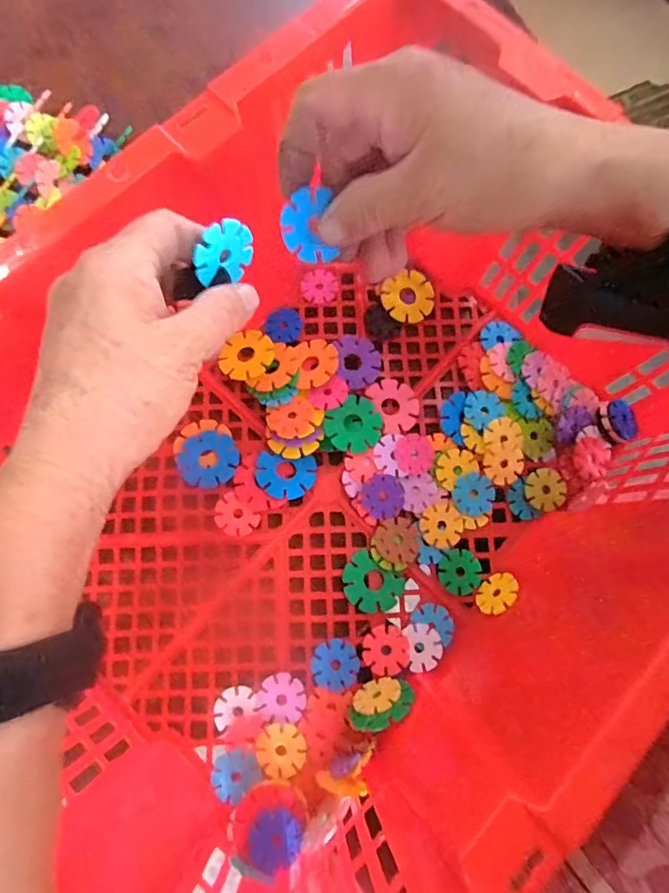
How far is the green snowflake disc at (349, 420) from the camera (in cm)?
37.4
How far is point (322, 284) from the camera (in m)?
0.410
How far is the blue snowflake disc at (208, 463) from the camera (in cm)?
37.2
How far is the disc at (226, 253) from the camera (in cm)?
23.0
